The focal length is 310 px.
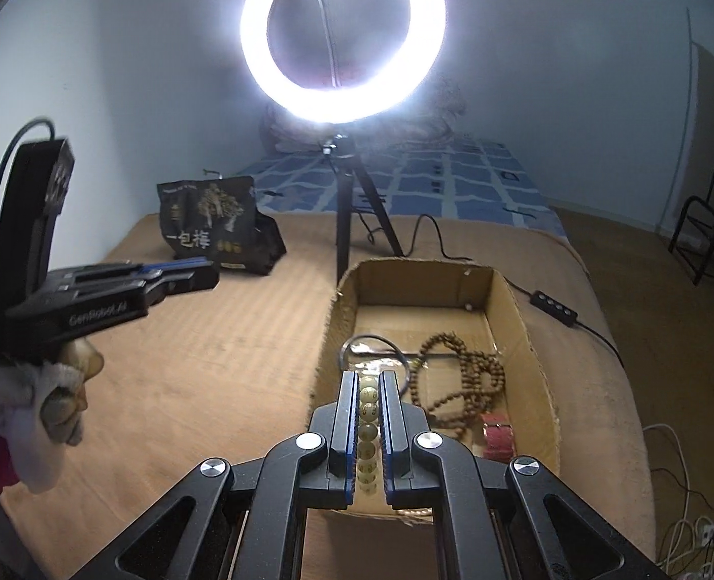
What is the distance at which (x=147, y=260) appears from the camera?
524mm

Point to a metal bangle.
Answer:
[375, 350]

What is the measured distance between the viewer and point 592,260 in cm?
103.0

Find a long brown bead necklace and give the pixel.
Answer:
[469, 373]

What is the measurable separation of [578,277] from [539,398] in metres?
0.316

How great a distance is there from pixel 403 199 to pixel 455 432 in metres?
0.551

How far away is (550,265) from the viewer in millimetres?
437

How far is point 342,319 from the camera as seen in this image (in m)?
0.307

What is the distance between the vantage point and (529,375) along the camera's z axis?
0.746 feet

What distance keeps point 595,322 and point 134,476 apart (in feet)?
1.877

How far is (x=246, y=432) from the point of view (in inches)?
9.94

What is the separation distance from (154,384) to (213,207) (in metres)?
0.267

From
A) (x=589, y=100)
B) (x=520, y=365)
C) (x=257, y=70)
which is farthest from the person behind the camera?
(x=589, y=100)

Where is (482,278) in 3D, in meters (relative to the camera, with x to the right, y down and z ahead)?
(0.142, -0.013, 0.333)

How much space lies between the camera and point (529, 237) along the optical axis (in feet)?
1.667

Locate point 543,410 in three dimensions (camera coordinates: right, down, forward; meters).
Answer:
(0.141, 0.091, 0.194)

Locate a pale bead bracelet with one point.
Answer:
[368, 429]

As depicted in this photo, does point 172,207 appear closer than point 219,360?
No

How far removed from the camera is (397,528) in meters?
0.180

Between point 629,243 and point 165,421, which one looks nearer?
point 165,421
